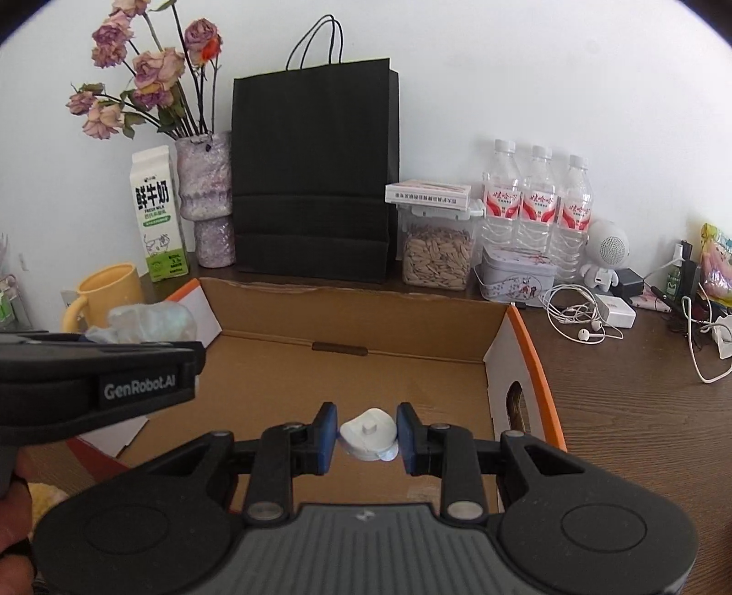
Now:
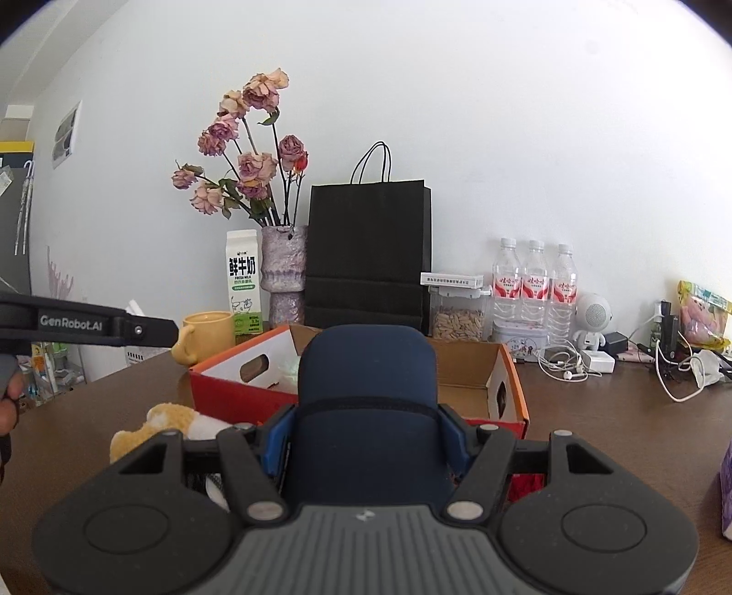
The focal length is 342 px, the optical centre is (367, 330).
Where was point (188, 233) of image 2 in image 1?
[104, 160]
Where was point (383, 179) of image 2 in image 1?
[331, 60]
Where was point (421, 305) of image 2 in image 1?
[386, 226]
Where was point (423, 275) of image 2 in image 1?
[390, 189]
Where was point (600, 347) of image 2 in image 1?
[612, 287]
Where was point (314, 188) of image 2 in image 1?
[237, 81]
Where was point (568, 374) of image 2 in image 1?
[585, 334]
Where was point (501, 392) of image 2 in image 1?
[515, 399]
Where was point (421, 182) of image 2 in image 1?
[385, 61]
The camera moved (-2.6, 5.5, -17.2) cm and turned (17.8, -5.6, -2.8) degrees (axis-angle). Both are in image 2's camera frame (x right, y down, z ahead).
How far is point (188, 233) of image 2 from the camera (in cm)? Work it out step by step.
Match in image 1: (104, 160)
Lens distortion: too large to triangulate
Depth by eye: about 94.1 cm
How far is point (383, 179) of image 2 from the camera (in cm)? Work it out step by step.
Match in image 1: (331, 60)
Lens distortion: too large to triangulate
Depth by eye: about 71.6 cm
